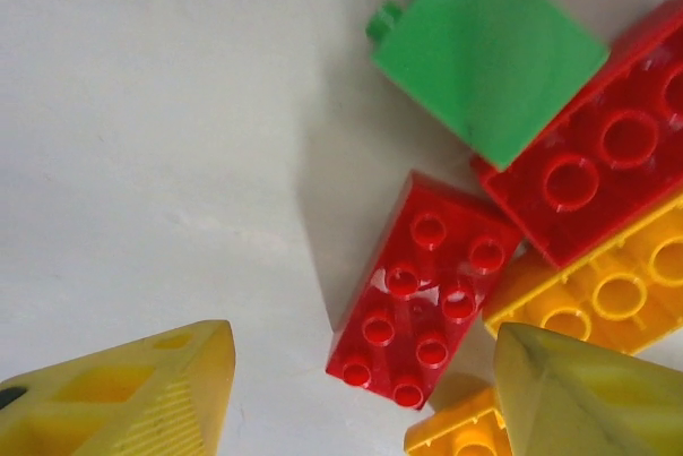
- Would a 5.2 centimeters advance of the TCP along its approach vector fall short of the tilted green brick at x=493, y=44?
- no
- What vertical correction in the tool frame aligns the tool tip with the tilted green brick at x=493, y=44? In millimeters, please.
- It's 57 millimeters up.
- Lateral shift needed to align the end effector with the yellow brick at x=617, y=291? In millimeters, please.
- Just about 66 millimeters right.
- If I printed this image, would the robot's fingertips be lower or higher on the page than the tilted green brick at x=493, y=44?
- The robot's fingertips are lower in the image.
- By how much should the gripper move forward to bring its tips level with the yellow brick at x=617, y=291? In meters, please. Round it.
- About 0.02 meters.
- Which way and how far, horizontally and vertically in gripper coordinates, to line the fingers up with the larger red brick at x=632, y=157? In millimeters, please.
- Go 63 millimeters right and 31 millimeters up.
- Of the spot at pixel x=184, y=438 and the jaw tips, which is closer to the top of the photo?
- The jaw tips are nearer the top of the photo than the spot at pixel x=184, y=438.
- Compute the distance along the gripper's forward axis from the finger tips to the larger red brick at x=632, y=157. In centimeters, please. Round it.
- 3 centimeters from the fingertips.
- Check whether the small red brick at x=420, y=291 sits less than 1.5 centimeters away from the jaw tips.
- no
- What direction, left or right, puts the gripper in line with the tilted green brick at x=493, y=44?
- From what I can see, right.
